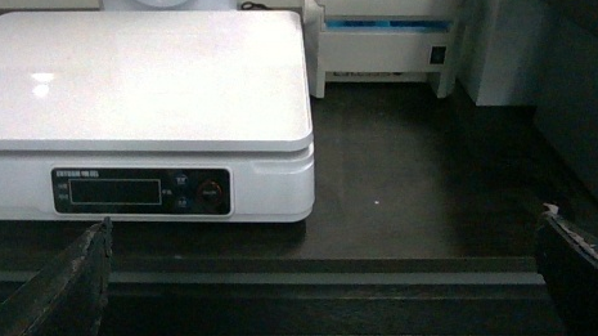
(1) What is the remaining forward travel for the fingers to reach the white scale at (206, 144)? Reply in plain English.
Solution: The forward distance from the fingertips along the gripper's pointing direction to the white scale at (206, 144) is 9.3 inches.
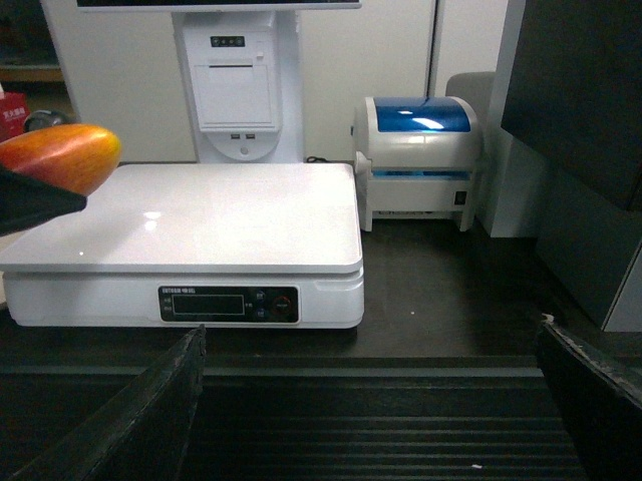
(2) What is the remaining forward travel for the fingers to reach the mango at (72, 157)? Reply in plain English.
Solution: The forward distance from the fingertips along the gripper's pointing direction to the mango at (72, 157) is 7.8 inches.
